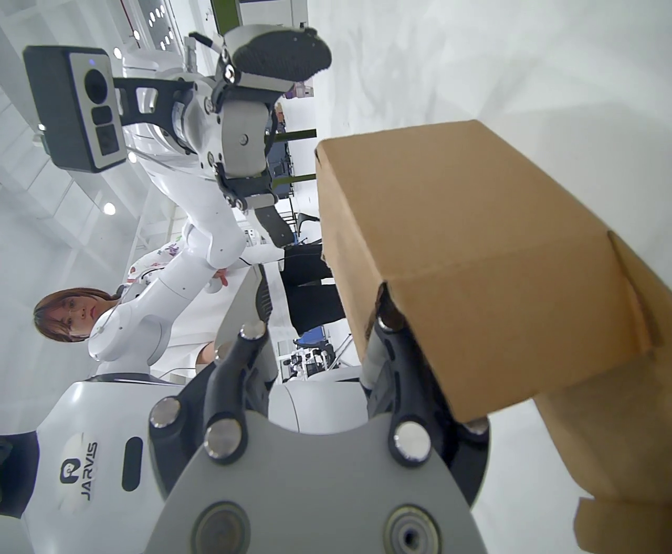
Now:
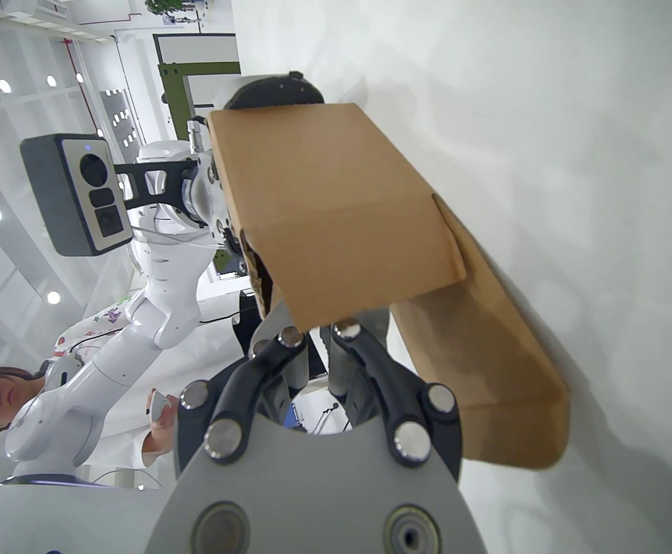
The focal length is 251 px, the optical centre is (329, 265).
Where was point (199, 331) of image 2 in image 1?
[247, 255]
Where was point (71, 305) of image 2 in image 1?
[126, 216]
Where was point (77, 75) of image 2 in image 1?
out of view
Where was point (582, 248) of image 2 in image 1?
out of view
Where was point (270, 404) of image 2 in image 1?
on the gripper
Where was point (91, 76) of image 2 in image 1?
out of view
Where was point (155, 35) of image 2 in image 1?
out of view
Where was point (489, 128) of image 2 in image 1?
out of view
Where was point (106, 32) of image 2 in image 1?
out of view
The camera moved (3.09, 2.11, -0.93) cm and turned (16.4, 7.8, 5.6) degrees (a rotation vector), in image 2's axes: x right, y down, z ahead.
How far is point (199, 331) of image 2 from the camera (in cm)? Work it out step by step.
Same point in image 1: (247, 255)
Lens distortion: small
Without the rotation = (247, 255) rotated by (-16.4, -7.8, -5.6) degrees = (206, 340)
Disparity in y = 340 − 331 = 9 px, too small to triangulate
Depth by eye ≈ 76.5 cm
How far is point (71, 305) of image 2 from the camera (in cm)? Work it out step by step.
Same point in image 1: (126, 216)
Lens distortion: too large to triangulate
Depth by eye ≈ 451.5 cm
